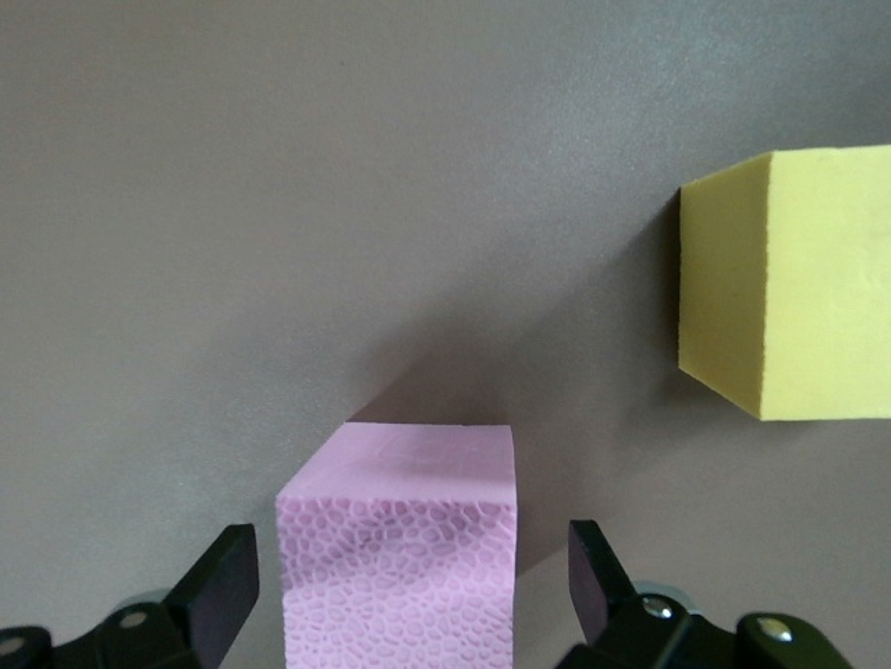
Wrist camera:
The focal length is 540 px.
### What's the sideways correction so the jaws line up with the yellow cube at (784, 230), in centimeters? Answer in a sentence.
I need to move sideways to line up with the yellow cube at (784, 230), and the move is 8.3 centimeters to the right.

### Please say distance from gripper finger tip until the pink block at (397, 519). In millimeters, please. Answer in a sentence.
The pink block at (397, 519) lies roughly 40 millimeters from the fingertips.

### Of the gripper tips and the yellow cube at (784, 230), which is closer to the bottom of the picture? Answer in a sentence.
The gripper tips are closer to the bottom edge than the yellow cube at (784, 230).

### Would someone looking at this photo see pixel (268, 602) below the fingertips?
Yes.

